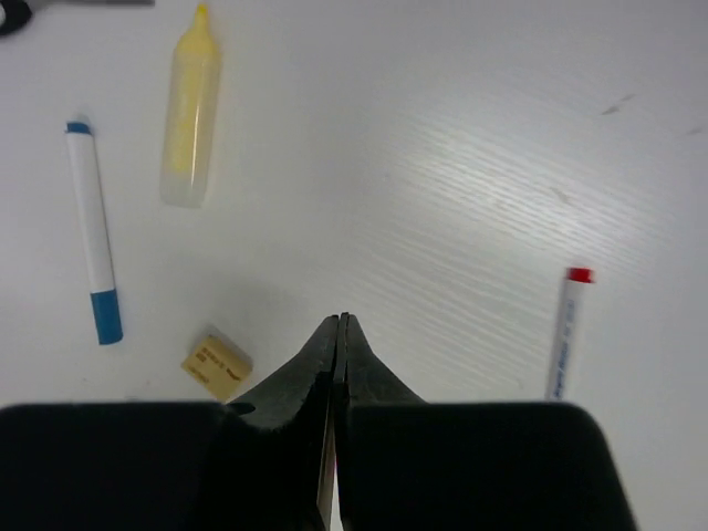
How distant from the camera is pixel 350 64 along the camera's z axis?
224 millimetres

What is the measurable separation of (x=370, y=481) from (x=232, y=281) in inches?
8.66

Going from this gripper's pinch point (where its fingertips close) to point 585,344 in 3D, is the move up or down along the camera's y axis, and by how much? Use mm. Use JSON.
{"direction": "down", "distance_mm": 22}

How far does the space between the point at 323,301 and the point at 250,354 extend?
0.051 meters

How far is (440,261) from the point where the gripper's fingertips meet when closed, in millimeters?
102

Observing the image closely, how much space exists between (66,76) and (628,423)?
1.181 feet

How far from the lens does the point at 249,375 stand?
24.4 centimetres

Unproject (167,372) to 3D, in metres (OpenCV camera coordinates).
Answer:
(-0.107, 0.059, 0.246)

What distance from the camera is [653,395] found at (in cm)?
24.1

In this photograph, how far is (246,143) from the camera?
230 millimetres

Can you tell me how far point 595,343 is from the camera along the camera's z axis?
23.8cm

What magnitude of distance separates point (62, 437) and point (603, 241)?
0.253 meters

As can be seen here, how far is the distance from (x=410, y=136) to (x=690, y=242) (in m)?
0.160

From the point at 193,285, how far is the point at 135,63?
4.75 inches

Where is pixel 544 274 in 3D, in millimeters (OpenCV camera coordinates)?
(101, 3, 234)

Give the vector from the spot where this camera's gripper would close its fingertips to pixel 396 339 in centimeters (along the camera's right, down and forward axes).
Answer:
(2.7, 1.9, 9.1)

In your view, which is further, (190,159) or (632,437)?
(632,437)

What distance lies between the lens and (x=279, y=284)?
23.8cm

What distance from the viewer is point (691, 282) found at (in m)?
0.233

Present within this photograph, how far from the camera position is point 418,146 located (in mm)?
228

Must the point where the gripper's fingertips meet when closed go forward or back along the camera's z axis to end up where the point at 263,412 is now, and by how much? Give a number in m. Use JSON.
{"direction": "back", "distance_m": 0.078}

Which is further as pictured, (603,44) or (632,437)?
(632,437)

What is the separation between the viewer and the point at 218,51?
22.5 centimetres

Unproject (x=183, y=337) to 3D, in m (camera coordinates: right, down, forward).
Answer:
(-0.097, 0.039, 0.243)
